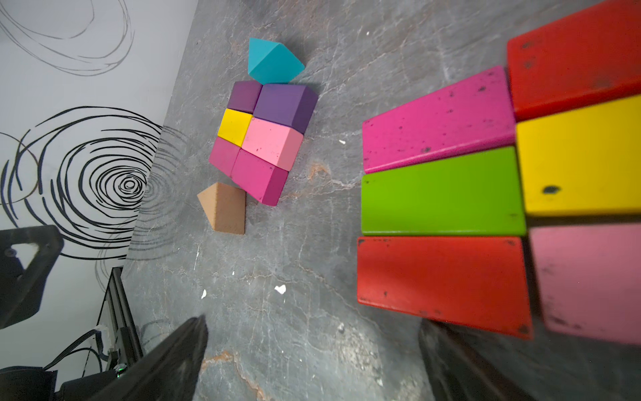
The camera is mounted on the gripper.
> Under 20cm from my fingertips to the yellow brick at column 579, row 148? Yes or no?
Yes.
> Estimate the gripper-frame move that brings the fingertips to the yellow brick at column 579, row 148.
8.1cm to the right, 7.0cm up, 0.6cm forward.
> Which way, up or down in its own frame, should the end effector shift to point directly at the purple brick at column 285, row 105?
Up.
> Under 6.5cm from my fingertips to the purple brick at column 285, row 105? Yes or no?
No.
